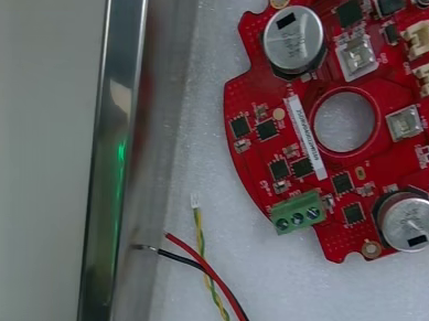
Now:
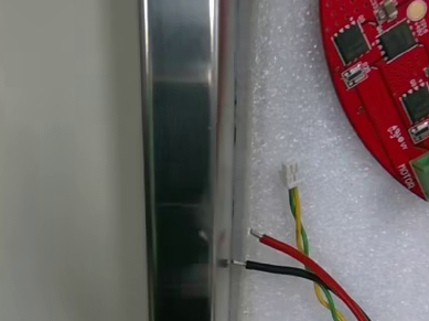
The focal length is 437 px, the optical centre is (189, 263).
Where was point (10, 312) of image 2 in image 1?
[76, 296]
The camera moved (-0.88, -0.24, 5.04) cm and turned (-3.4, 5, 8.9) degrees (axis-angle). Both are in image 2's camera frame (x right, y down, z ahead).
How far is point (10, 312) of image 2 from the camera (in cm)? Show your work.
Match in image 1: (76, 296)
Lens distortion: small
With the camera's turn undone = (76, 296) rotated by (3.4, -5, -8.9) degrees = (40, 291)
Shift in x = 40 - 10 = 30 px
Pixels from centre = 40 - 189 = -149 px
Depth = (focal length × move right - pixels from centre × move ahead) / shift = (437 × (-0.88) - (-149) × 5.04) / 30 = (-384.56 - (-750.96)) / 30 = 366.4 / 30 = 12.2 cm
